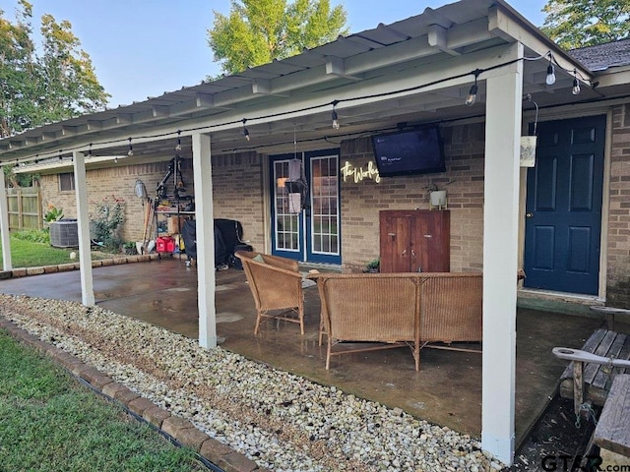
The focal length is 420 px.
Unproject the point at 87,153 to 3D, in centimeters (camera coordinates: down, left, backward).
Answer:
(-127, 351, -652)

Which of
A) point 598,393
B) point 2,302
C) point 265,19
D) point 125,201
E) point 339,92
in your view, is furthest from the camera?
point 265,19

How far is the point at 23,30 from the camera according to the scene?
1959 centimetres

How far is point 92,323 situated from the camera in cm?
511

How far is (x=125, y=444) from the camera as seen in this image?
252 cm

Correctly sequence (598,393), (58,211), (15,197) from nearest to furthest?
(598,393) → (58,211) → (15,197)

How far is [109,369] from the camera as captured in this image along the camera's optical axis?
3.70 m

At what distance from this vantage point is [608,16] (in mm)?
14164

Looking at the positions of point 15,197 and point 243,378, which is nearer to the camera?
point 243,378

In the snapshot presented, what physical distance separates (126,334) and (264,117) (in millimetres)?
2818

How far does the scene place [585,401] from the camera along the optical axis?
2664 mm

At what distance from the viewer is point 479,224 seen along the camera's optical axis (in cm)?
537

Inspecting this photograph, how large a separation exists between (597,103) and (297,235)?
5115 mm

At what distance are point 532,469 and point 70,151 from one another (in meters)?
6.64

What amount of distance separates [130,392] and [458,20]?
129 inches

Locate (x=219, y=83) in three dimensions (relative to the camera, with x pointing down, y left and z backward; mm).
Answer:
(-1216, 762, -3357)

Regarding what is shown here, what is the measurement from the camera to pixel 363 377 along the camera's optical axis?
3379 mm

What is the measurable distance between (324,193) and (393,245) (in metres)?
2.07

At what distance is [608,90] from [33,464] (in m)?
5.37

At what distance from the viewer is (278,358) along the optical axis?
3.82 meters

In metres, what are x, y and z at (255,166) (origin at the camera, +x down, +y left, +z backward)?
(-1.39, 1.19, -8.47)

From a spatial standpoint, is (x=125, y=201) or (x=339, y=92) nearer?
(x=339, y=92)

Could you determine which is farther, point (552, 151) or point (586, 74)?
point (552, 151)
